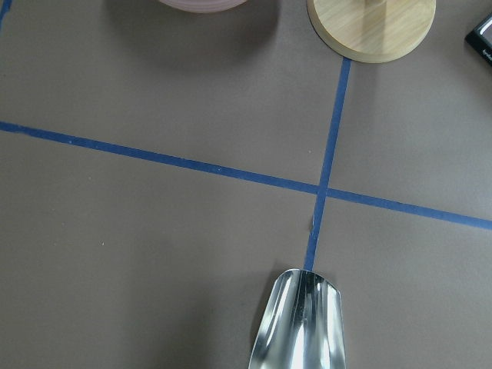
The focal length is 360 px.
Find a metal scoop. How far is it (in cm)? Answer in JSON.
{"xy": [300, 336], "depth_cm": 36.3}
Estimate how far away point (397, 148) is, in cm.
40.8
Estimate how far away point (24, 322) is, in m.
0.379
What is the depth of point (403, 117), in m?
0.412
